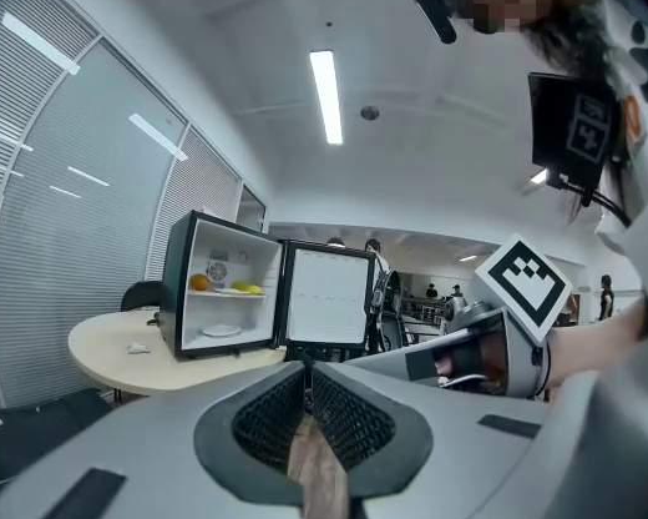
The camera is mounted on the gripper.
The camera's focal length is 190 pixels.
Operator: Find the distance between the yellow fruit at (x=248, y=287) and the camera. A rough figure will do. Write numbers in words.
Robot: seventy-seven centimetres
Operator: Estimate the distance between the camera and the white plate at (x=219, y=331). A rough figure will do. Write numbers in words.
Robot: sixty-three centimetres
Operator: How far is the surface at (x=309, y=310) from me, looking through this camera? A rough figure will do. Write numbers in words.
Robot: seventy-seven centimetres
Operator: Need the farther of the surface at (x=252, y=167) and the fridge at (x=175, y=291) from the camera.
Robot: the surface at (x=252, y=167)
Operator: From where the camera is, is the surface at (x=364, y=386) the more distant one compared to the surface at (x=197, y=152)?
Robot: no
